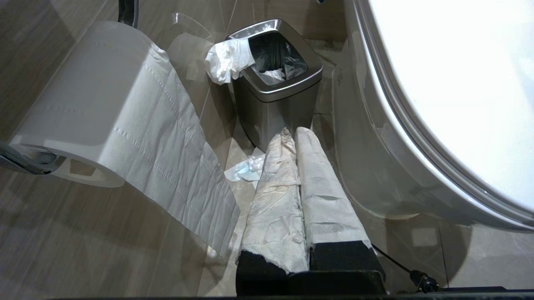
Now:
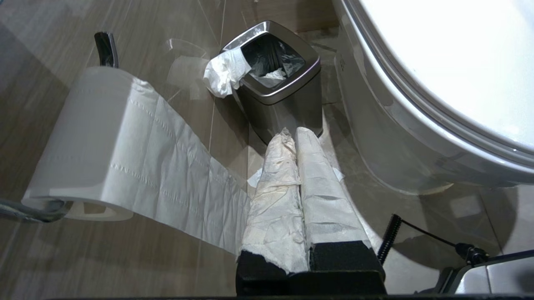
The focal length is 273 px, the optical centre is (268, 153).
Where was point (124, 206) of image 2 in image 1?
[119, 173]
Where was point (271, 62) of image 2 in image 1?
[273, 61]
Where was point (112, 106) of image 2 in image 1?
[126, 66]
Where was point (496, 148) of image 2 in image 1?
[472, 188]
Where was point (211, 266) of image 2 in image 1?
[174, 251]
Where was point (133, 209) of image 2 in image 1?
[126, 179]
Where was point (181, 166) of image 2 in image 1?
[177, 144]
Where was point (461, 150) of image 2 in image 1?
[440, 184]
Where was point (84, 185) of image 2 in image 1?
[82, 143]
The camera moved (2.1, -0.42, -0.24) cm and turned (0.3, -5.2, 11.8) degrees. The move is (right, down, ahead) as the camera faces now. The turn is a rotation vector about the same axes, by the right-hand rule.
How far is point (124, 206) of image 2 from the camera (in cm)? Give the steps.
Match in image 1: (119, 173)
Lens distortion: small
Without the rotation = (119, 173) rotated by (-0.3, 5.2, -11.8) degrees = (156, 200)
Disparity in x = 156 - 124 = 32 px
Pixels from centre = 156 - 268 = -112 px
Depth = (focal length * move right - pixels from centre * move ahead) / disparity = (273 * 2.1 - (-112) * (-0.24)) / 32 = (573.3 - 26.88) / 32 = 546.42 / 32 = 17.1 cm
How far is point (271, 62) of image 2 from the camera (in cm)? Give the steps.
Match in image 1: (273, 61)
Lens distortion: small
Without the rotation = (273, 61) rotated by (-0.3, 5.2, -11.8) degrees = (279, 61)
Disparity in x = 279 - 271 = 8 px, too small to triangulate
Estimated depth ~ 75.5 cm
